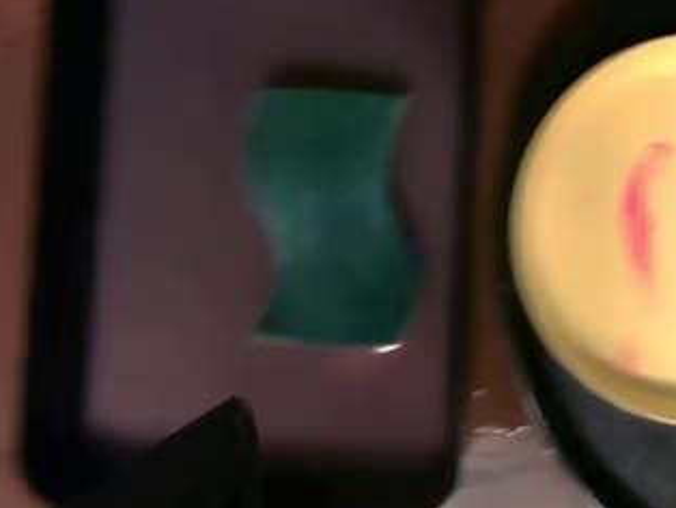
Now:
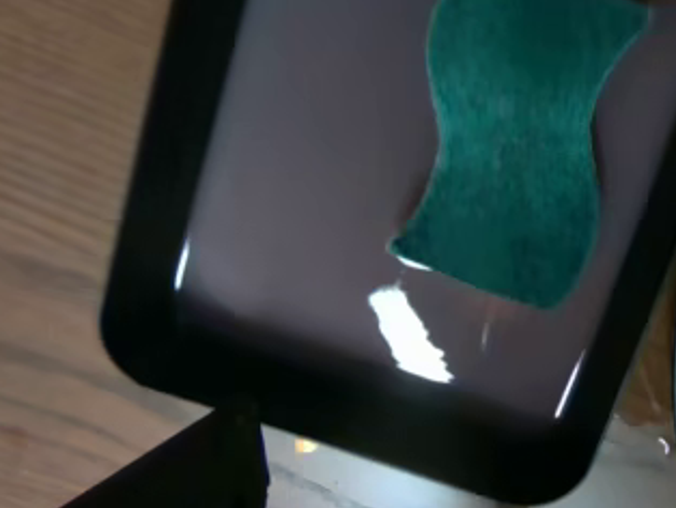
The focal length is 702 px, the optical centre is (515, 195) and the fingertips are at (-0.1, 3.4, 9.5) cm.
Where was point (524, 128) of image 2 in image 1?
[334, 211]
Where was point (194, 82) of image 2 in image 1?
[69, 249]
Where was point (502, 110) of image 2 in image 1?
[314, 203]
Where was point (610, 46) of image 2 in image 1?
[380, 130]
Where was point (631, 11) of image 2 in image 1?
[393, 102]
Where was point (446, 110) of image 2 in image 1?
[272, 217]
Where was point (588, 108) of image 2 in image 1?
[379, 181]
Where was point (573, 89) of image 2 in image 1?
[363, 171]
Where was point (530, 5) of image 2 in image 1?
[315, 120]
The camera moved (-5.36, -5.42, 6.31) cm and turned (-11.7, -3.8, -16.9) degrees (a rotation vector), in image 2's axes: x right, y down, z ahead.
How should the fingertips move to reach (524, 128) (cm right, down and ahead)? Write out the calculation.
In image 1: (334, 211)
Lens distortion: small
Corrected for the turn = (334, 211) rotated by (11.7, 3.8, 16.9) degrees = (403, 22)
Parallax in x = 403 - 524 = -121 px
Pixels from centre = 403 - 515 = -112 px
Depth = (focal length * move right - pixels from centre * move ahead) / parallax = (702 * (-5.36) - (-112) * 6.31) / (-121) = (-3762.72 - (-706.72)) / (-121) = -3056 / (-121) = 25.3 cm
Right of the camera = (x - centre x) * depth / focal length = (524 - 515) * 25.3 / 702 = 0.3 cm
Down from the camera = (y - centre y) * depth / focal length = (128 - 195) * 25.3 / 702 = -2.4 cm
Offset = (right, down, depth) - fingertips = (0.3, -2.4, 25.3) - (-0.1, 3.4, 9.5) = (0.4, -5.8, 15.8) cm
Between the fingers? no
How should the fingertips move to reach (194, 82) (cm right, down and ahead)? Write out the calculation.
In image 1: (69, 249)
Lens distortion: small
Corrected for the turn = (69, 249) rotated by (11.7, 3.8, 16.9) degrees = (146, -16)
Parallax in y = -16 - 82 = -98 px
Pixels from centre = -16 - 195 = -211 px
Depth = (focal length * move down - pixels from centre * move ahead) / parallax = (702 * (-5.42) - (-211) * 6.31) / (-98) = (-3804.84 - (-1331.41)) / (-98) = -2473.43 / (-98) = 25.2 cm
Right of the camera = (x - centre x) * depth / focal length = (194 - 515) * 25.2 / 702 = -11.5 cm
Down from the camera = (y - centre y) * depth / focal length = (82 - 195) * 25.2 / 702 = -4.1 cm
Offset = (right, down, depth) - fingertips = (-11.5, -4.1, 25.2) - (-0.1, 3.4, 9.5) = (-11.4, -7.5, 15.7) cm
Between the fingers? no
